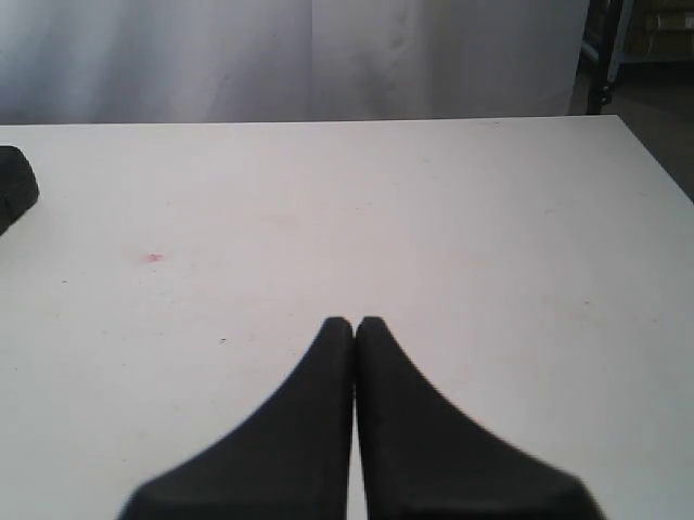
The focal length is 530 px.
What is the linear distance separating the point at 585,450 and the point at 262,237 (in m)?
0.297

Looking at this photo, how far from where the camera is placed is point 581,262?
1.407 ft

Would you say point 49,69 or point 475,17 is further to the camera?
point 49,69

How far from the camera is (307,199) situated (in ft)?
1.730

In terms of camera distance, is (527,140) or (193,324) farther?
(527,140)

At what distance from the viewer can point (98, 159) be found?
61.7 centimetres

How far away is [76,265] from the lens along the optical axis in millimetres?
452

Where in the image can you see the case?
[13,184]

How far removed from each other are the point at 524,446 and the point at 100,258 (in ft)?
1.185

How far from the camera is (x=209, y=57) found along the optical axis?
0.795 metres

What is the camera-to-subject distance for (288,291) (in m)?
0.414

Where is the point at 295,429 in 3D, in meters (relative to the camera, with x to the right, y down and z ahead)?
(-0.007, 0.026, 0.072)

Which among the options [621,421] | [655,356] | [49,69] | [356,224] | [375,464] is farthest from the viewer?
[49,69]

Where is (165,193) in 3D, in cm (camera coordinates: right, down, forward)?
(-18.4, -4.6, 54.8)

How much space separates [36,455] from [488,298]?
30.7 centimetres

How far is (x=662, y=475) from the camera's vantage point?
281 mm

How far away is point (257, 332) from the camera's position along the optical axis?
379mm

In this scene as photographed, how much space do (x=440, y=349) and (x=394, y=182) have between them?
23.1 cm
